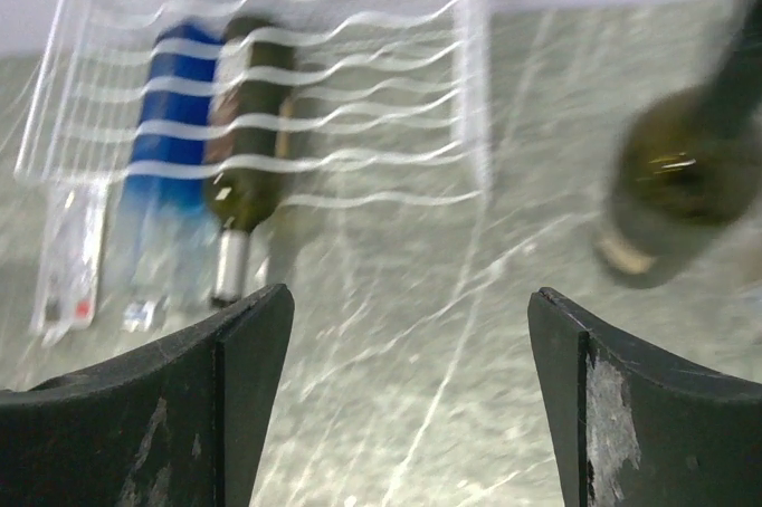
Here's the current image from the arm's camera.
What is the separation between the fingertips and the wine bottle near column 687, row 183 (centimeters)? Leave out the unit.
15.4
